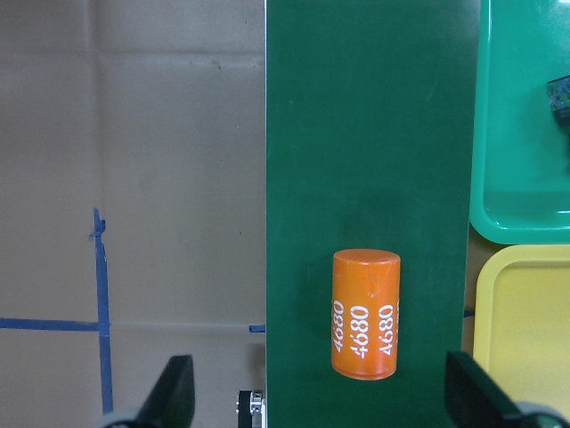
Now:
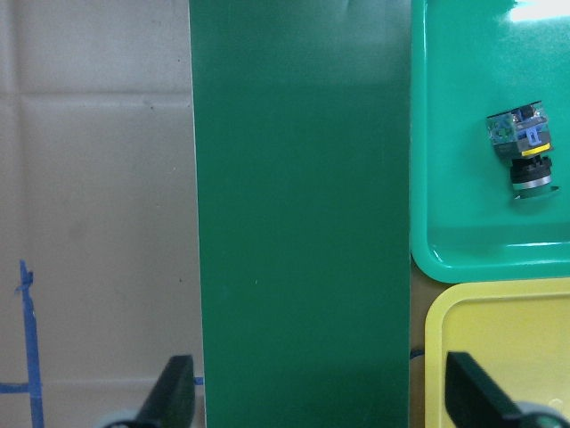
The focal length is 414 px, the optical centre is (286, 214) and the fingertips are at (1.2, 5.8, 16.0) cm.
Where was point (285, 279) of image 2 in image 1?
[346, 230]
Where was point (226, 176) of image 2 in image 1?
[295, 129]
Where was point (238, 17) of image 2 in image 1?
out of view
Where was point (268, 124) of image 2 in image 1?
[337, 79]
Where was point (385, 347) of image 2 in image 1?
[441, 299]
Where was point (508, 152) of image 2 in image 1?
[568, 117]
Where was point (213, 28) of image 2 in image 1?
out of view
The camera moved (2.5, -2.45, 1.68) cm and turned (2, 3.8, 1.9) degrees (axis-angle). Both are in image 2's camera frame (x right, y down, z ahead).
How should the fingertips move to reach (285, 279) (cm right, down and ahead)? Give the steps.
In image 1: (346, 230)
Lens distortion: small
Without the rotation = (346, 230) rotated by (-2, -3.8, -1.9) degrees = (319, 243)
Parallax in y = 243 - 279 = -36 px
Pixels from centre = 243 - 214 = 29 px
Depth = (focal length * move down - pixels from centre * move ahead) / parallax = (414 * (-2.45) - 29 * 1.68) / (-36) = (-1014.3 - 48.72) / (-36) = -1063.02 / (-36) = 29.5 cm
Right of the camera = (x - centre x) * depth / focal length = (285 - 286) * 29.5 / 414 = -0.1 cm
Down from the camera = (y - centre y) * depth / focal length = (279 - 214) * 29.5 / 414 = 4.6 cm
From the fingertips = (right, down, depth) - fingertips = (-0.1, 4.6, 29.5) - (1.2, 5.8, 16.0) = (-1.3, -1.2, 13.5) cm
Between the fingers? no
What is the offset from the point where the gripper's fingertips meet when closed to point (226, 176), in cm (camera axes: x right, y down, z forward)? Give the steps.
In image 1: (295, 129)
Lens distortion: small
Without the rotation = (295, 129) rotated by (-2, -3.8, -1.9) degrees = (265, 144)
Parallax in x = 265 - 226 = 39 px
Pixels from centre = 265 - 286 = -21 px
Depth = (focal length * move right - pixels from centre * move ahead) / parallax = (414 * 2.5 - (-21) * 1.68) / 39 = (1035 - (-35.28)) / 39 = 1070.28 / 39 = 27.4 cm
Right of the camera = (x - centre x) * depth / focal length = (226 - 286) * 27.4 / 414 = -4.0 cm
Down from the camera = (y - centre y) * depth / focal length = (176 - 214) * 27.4 / 414 = -2.5 cm
From the fingertips = (right, down, depth) - fingertips = (-4.0, -2.5, 27.4) - (1.2, 5.8, 16.0) = (-5.2, -8.3, 11.4) cm
Between the fingers? no
